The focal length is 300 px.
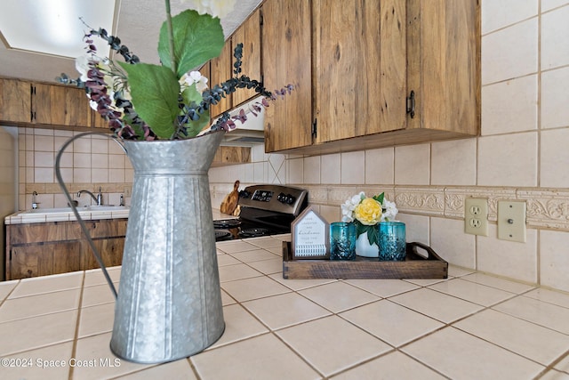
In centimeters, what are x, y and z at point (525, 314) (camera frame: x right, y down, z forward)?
(50, 26, 63)

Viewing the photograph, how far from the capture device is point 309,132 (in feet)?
3.86

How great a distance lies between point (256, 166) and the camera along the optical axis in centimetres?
225

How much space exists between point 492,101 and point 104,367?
1095 mm

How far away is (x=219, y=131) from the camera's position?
490 millimetres

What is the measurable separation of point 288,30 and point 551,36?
35.3 inches

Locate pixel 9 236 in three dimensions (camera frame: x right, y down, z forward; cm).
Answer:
(-216, 36, 239)

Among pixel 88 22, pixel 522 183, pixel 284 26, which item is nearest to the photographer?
pixel 522 183

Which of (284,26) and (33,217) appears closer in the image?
(284,26)

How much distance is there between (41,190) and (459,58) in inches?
152

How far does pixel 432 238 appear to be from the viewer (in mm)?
1035

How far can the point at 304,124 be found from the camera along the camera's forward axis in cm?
120

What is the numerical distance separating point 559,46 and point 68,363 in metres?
1.21

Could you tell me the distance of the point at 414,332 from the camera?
55cm

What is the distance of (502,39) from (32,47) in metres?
2.67

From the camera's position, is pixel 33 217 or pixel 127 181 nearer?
pixel 33 217

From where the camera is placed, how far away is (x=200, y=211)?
48 cm

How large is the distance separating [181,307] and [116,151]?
12.0 ft

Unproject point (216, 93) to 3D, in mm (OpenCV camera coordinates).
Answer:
(-101, -143, 453)

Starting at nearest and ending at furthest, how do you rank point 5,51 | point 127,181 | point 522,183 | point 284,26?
point 522,183
point 284,26
point 5,51
point 127,181

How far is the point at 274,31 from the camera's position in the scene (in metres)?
1.41

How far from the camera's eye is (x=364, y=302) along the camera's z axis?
0.68 metres

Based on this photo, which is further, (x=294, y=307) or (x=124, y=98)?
(x=294, y=307)
